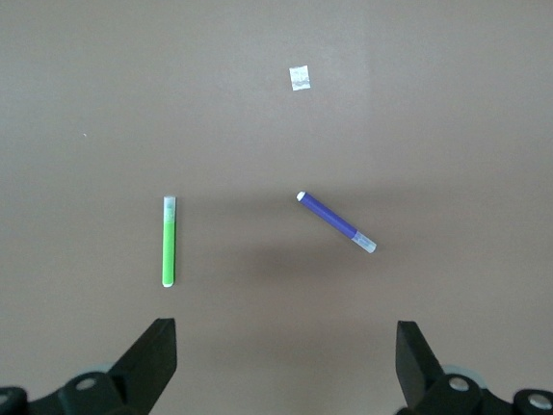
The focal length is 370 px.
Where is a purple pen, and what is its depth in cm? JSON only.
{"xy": [304, 197], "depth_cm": 51.4}
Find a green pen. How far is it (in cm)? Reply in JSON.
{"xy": [168, 200], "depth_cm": 52.0}
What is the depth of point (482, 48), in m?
0.490
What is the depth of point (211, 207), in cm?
52.4
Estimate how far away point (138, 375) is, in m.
0.117
